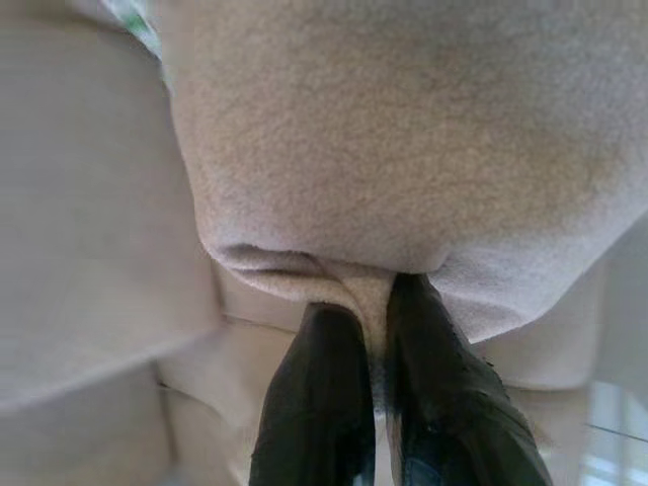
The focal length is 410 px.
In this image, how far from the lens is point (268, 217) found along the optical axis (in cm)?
7.0

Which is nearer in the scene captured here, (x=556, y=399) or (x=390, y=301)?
(x=390, y=301)

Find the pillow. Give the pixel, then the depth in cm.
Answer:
(406, 151), 6.2 cm

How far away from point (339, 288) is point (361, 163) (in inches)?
0.88

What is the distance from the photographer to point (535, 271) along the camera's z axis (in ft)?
0.25

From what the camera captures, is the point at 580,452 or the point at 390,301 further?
the point at 580,452

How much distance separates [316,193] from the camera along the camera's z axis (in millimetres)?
67

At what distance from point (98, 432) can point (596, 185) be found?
108.0 cm

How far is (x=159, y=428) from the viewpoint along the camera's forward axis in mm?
1035

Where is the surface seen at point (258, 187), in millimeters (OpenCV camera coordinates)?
(-10, -9, 67)

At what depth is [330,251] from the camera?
0.07m

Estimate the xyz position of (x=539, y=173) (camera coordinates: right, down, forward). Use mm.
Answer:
(34, -11, 63)

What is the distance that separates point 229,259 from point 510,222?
5.1 cm

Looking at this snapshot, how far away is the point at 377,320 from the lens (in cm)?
7.2

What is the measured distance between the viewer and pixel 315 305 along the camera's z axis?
0.07 metres

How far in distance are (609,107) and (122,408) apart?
3.560 ft

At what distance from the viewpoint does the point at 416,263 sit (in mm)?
73
